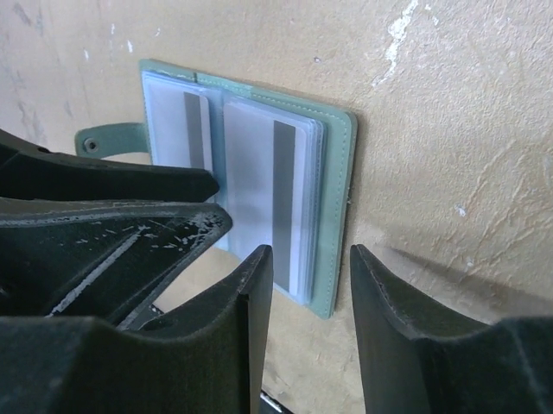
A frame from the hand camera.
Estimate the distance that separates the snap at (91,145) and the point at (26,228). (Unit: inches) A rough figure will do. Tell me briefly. Somewhere around 4 in.
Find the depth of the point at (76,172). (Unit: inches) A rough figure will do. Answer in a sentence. It's roughly 7 in from the lens.
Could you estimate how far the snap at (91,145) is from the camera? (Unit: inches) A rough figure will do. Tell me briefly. Maybe 9 in.
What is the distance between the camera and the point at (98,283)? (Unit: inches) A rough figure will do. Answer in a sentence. The depth is 6 in.
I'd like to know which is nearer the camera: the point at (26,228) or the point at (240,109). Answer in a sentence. The point at (26,228) is closer to the camera.
